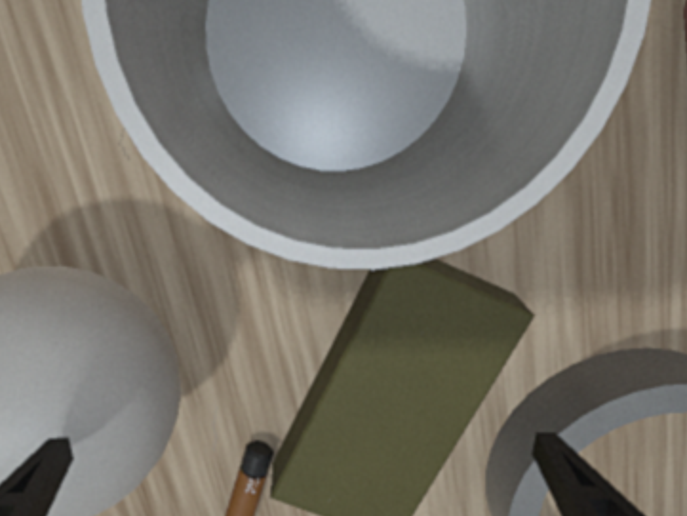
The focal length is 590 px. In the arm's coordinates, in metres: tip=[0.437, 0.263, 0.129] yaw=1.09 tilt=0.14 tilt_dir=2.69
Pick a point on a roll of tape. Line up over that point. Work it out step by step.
Roll of tape: at (619, 395)
Going straight down, the gripper lands at: (304, 323)
Error right in the picture ≈ 0.091 m
Error up in the picture ≈ -0.014 m
Picture right, in the arm's axes = (cos(yaw), sin(yaw)) = (cos(1.09), sin(1.09)) = (0.462, 0.887)
Picture up, in the arm's axes = (-sin(yaw), cos(yaw)) = (-0.887, 0.462)
Move = error right × picture right + error up × picture up = 0.091 × (0.462, 0.887) + (-0.014) × (-0.887, 0.462) = (0.054, 0.074) m
Goal = tip + move = (0.437, 0.263) + (0.054, 0.074) = (0.491, 0.337) m
Length of the move = √(0.054² + 0.074²) = 0.092 m
Lined up to begin with (within 0.02 m)? 0.092 ≥ 0.02, so no
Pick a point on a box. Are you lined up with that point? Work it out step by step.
Box: at (396, 395)
Going straight down, the gripper lands at: (304, 323)
Error right in the picture ≈ 0.027 m
Error up in the picture ≈ -0.014 m
Picture right, in the arm's axes = (cos(yaw), sin(yaw)) = (cos(1.09), sin(1.09)) = (0.462, 0.887)
Picture up, in the arm's axes = (-sin(yaw), cos(yaw)) = (-0.887, 0.462)
Move = error right × picture right + error up × picture up = 0.027 × (0.462, 0.887) + (-0.014) × (-0.887, 0.462) = (0.025, 0.017) m
Goal = tip + move = (0.437, 0.263) + (0.025, 0.017) = (0.462, 0.280) m
Length of the move = √(0.025² + 0.017²) = 0.030 m
Lined up (within 0.02 m)? 0.030 ≥ 0.02, so no
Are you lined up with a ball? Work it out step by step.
Ball: at (37, 389)
Going straight down, the gripper lands at: (304, 323)
Error right in the picture ≈ -0.055 m
Error up in the picture ≈ 0.011 m (as if seen from straight overhead; perspective puts the point's pixel below the landing spot)
Picture right, in the arm's axes = (cos(yaw), sin(yaw)) = (cos(1.09), sin(1.09)) = (0.462, 0.887)
Picture up, in the arm's axes = (-sin(yaw), cos(yaw)) = (-0.887, 0.462)
Move = error right × picture right + error up × picture up = -0.055 × (0.462, 0.887) + 0.011 × (-0.887, 0.462) = (-0.035, -0.044) m
Goal = tip + move = (0.437, 0.263) + (-0.035, -0.044) = (0.402, 0.219) m
Length of the move = √((-0.035)² + (-0.044)²) = 0.056 m
Lined up (within 0.02 m)? 0.056 ≥ 0.02, so no
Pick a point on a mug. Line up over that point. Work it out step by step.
Mug: at (366, 19)
Going straight down, the gripper lands at: (304, 323)
Error right in the picture ≈ 0.016 m
Error up in the picture ≈ 0.088 m
Picture right, in the arm's axes = (cos(yaw), sin(yaw)) = (cos(1.09), sin(1.09)) = (0.462, 0.887)
Picture up, in the arm's axes = (-sin(yaw), cos(yaw)) = (-0.887, 0.462)
Move = error right × picture right + error up × picture up = 0.016 × (0.462, 0.887) + 0.088 × (-0.887, 0.462) = (-0.071, 0.055) m
Goal = tip + move = (0.437, 0.263) + (-0.071, 0.055) = (0.366, 0.318) m
Length of the move = √((-0.071)² + 0.055²) = 0.090 m
Lined up to begin with (within 0.02 m)? 0.090 ≥ 0.02, so no
